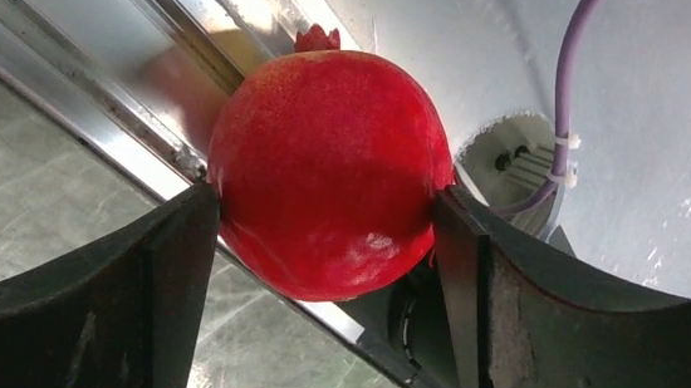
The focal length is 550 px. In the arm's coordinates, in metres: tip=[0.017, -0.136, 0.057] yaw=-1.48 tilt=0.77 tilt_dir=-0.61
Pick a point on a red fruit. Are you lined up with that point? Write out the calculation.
Red fruit: at (329, 150)
Where the gripper would land if lowered vertically: (248, 144)
Gap right in the picture ≈ -0.002 m
Gap up in the picture ≈ 0.017 m
Picture right, in the arm's axes = (cos(yaw), sin(yaw)) = (cos(-1.48), sin(-1.48)) = (0.091, -0.996)
Picture up, in the arm's axes = (-sin(yaw), cos(yaw)) = (0.996, 0.091)
Move = gap right × picture right + gap up × picture up = -0.002 × (0.091, -0.996) + 0.017 × (0.996, 0.091) = (0.017, 0.004) m
Goal = tip + move = (0.017, -0.136) + (0.017, 0.004) = (0.034, -0.132) m
Length of the move = √(0.017² + 0.004²) = 0.017 m
Lined up (within 0.02 m)? 0.017 < 0.02, so yes
